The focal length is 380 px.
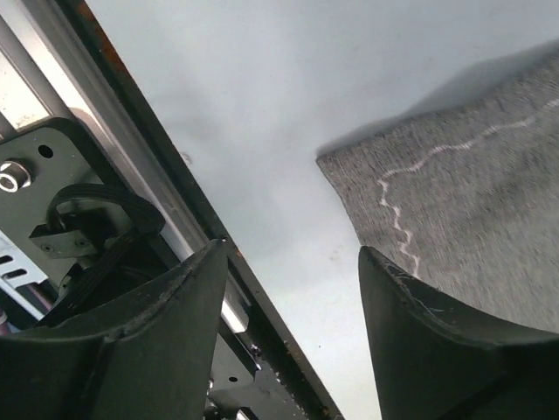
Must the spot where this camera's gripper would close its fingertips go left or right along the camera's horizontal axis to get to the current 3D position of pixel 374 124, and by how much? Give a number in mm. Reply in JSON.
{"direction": "right", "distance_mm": 35}

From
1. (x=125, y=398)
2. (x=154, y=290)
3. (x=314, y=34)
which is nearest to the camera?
(x=125, y=398)

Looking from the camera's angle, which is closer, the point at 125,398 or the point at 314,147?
the point at 125,398

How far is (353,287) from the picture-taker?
0.21 metres

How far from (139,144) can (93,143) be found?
2.1 centimetres

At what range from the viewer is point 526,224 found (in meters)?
0.17

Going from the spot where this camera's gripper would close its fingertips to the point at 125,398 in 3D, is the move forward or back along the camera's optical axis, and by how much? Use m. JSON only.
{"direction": "back", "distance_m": 0.084}

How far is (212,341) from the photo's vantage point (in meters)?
0.14

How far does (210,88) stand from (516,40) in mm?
115

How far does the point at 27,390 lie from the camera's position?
0.05 m

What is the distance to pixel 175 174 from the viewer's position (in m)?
0.18

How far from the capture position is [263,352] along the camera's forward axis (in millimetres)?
249

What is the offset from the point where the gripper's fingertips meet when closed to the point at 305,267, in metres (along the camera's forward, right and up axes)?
(0.053, 0.010, -0.012)

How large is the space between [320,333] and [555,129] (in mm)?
164

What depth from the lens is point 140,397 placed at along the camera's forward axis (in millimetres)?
72

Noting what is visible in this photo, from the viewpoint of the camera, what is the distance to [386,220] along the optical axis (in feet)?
0.59

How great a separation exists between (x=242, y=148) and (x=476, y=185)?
0.11m

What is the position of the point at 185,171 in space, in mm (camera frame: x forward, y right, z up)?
(177, -44, 18)

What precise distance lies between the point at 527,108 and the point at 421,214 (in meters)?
0.06

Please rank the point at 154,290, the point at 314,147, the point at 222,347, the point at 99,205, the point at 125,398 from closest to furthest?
the point at 125,398, the point at 154,290, the point at 314,147, the point at 99,205, the point at 222,347

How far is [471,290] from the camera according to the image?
0.20 meters

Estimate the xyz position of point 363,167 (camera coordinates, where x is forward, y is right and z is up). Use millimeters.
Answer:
(165, 37, 19)

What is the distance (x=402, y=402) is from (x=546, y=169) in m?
0.13

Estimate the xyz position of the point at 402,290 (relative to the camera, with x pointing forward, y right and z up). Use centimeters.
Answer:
(9.6, 3.2, -2.1)

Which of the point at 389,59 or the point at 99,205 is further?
the point at 99,205

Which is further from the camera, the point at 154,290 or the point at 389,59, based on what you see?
the point at 389,59

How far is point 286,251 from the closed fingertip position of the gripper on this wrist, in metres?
0.05
